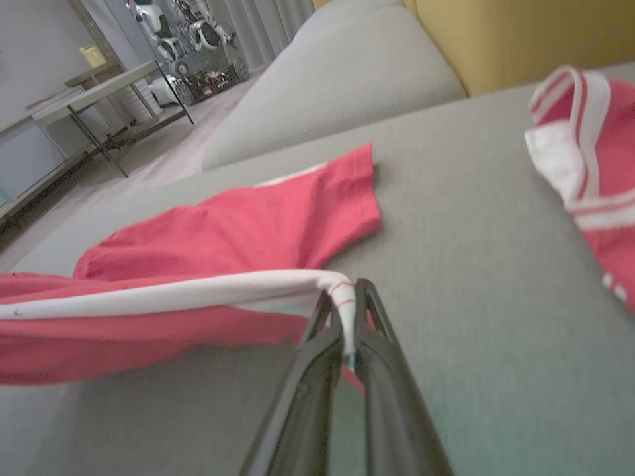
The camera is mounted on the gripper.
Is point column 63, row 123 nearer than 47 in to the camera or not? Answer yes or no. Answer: No
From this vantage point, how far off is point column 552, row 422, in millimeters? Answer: About 129 mm
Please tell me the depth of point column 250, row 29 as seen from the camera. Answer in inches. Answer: About 136.4 in
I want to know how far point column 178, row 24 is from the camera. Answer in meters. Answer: About 3.214 m
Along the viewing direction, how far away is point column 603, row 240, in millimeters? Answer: About 157 mm
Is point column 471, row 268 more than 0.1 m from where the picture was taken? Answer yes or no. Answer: Yes
